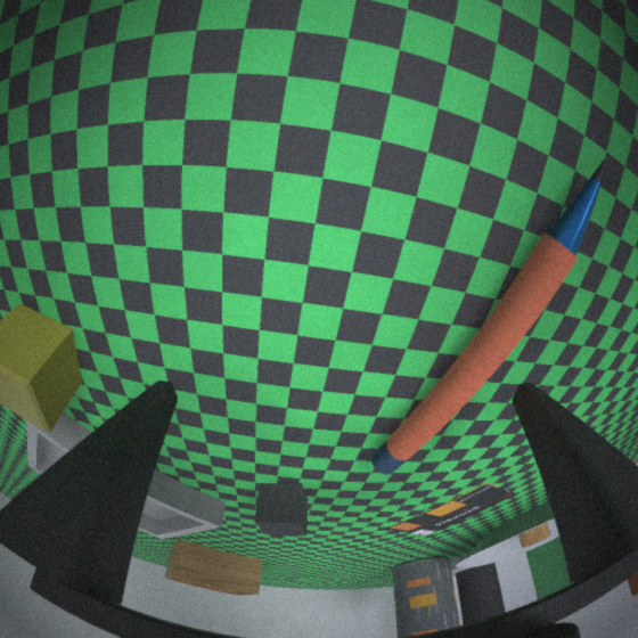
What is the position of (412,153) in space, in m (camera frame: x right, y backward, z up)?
(0.021, -0.061, 0.037)

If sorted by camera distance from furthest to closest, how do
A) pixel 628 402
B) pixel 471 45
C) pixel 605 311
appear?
pixel 628 402
pixel 605 311
pixel 471 45

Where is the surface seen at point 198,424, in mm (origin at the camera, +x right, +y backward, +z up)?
(-49, -117, -43)

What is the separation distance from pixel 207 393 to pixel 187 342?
0.078ft

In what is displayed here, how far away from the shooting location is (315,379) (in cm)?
10.0

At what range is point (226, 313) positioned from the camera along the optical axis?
8.6 centimetres

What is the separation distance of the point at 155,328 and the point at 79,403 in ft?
0.259

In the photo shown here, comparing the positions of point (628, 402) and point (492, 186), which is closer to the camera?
point (492, 186)

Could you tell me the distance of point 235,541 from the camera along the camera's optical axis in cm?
22.4

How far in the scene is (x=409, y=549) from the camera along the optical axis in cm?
24.3

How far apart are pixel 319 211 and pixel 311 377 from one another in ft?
0.175

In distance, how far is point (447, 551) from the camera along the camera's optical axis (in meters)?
0.270

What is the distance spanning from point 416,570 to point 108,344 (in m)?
0.375

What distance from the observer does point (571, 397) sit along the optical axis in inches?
4.38

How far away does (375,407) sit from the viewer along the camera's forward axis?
0.356 ft

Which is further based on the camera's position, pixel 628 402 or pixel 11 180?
pixel 628 402

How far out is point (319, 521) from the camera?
0.589 ft
